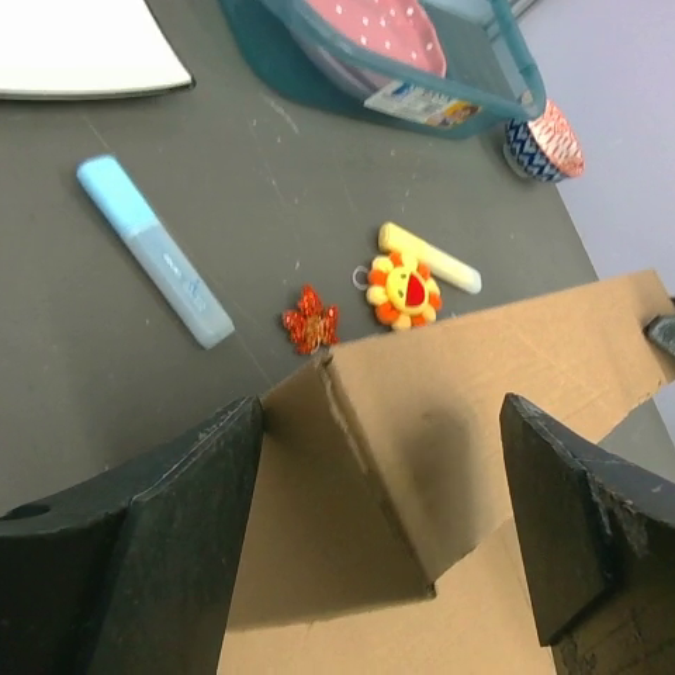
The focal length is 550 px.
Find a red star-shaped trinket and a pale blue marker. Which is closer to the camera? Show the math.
Red star-shaped trinket: at (310, 324), depth ≈ 36.0 cm
Pale blue marker: at (104, 179), depth ≈ 29.0 cm
Comparison: 29.0 < 36.0
Closer to the camera: pale blue marker
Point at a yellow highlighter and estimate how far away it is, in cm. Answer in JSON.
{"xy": [394, 238], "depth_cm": 43.4}
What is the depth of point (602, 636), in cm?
8.1
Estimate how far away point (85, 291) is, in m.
0.280
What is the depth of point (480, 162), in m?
0.612
